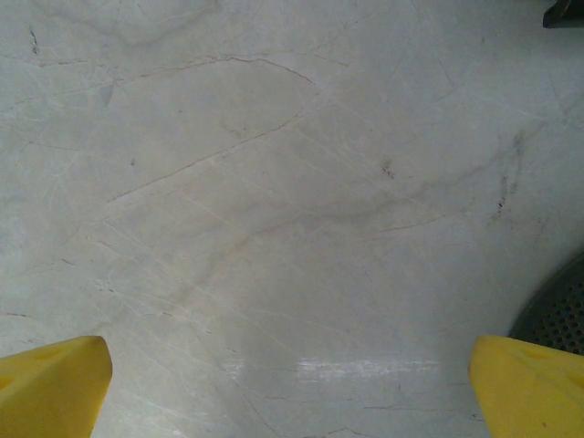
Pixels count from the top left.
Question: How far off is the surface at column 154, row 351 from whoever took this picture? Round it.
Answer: The surface at column 154, row 351 sits about 19 cm away.

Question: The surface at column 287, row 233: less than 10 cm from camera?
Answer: No

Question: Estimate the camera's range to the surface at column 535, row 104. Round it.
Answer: The surface at column 535, row 104 sits about 16 cm away.

